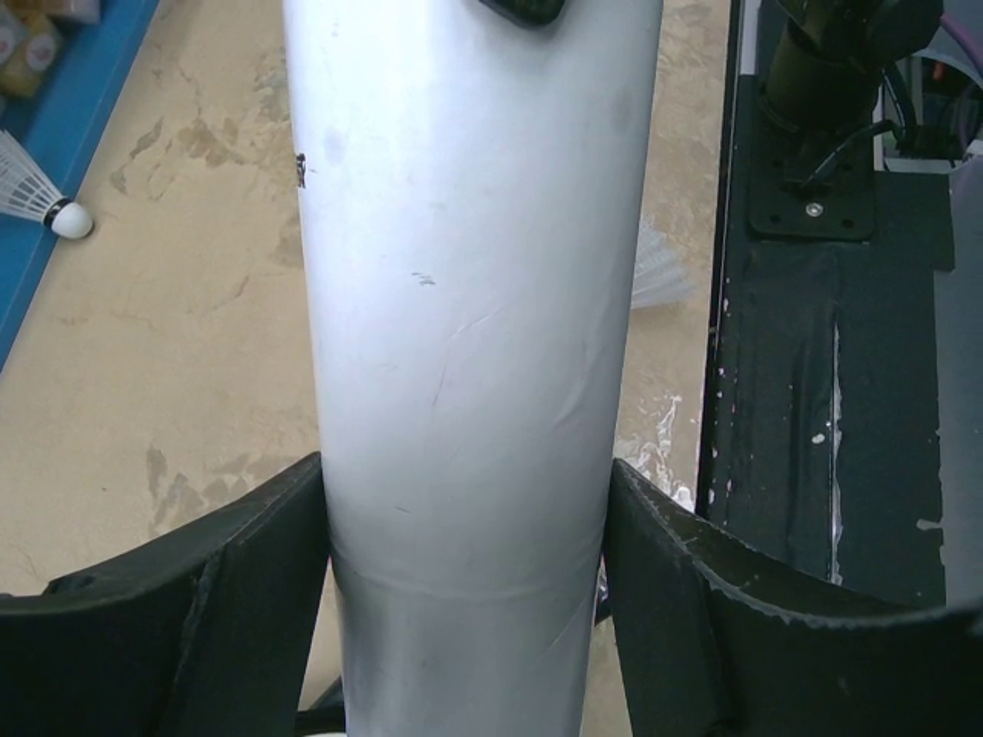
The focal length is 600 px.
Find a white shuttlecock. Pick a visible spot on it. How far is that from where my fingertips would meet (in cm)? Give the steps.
Where the fingertips would meet: at (468, 472), depth ~ 14.8 cm
White shuttlecock: at (28, 195), depth ~ 42.1 cm
Forward = object depth - fingertip depth = 42.1 - 14.8 = 27.3 cm
Right of the fingertips ~ -32.9 cm
Down from the fingertips ~ -15.1 cm
Distance = sqrt(forward**2 + right**2 + down**2) = sqrt(27.3**2 + (-32.9)**2 + (-15.1)**2) = 45.3 cm
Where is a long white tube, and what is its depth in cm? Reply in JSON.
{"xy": [472, 145], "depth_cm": 8.4}
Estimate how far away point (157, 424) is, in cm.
38.8
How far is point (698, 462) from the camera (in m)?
0.329
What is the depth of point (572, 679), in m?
0.123
